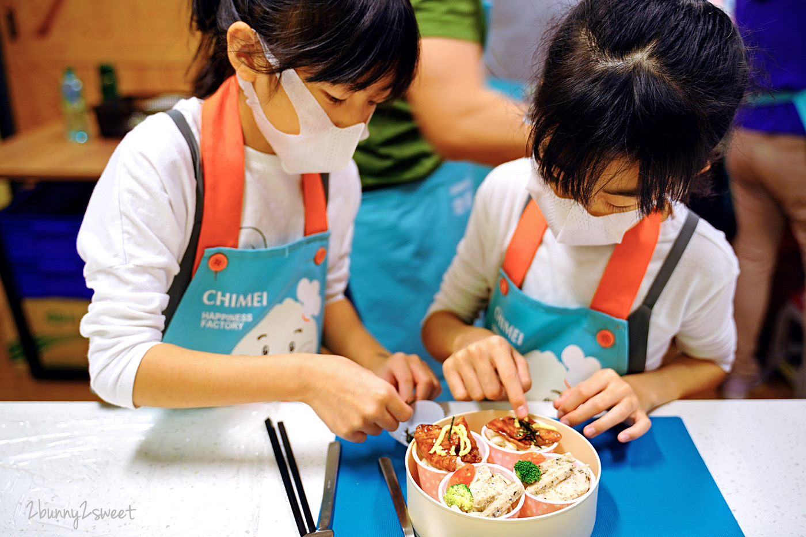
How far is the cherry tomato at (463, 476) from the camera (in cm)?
71.9
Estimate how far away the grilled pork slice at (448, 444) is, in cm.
77.1
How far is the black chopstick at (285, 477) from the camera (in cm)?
82.6
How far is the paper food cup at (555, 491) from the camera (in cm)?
69.8
